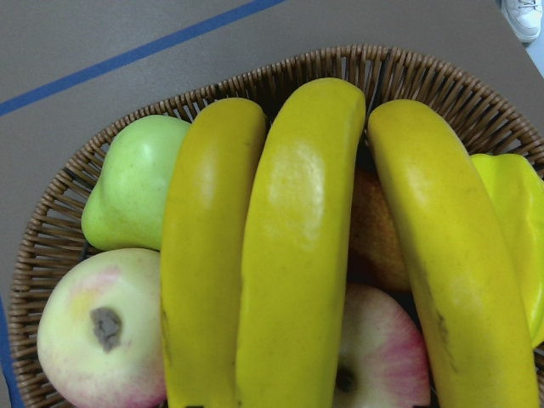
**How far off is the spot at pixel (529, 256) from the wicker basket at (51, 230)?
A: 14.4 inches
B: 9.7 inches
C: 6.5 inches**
B

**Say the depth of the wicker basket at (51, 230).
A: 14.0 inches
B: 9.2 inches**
B

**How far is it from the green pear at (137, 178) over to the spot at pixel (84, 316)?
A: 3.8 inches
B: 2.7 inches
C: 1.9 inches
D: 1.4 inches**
B

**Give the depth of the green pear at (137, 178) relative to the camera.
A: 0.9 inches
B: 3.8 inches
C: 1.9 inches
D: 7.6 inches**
D

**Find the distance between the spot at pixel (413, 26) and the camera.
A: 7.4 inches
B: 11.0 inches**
B

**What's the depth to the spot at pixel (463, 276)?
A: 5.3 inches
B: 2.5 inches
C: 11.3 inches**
A

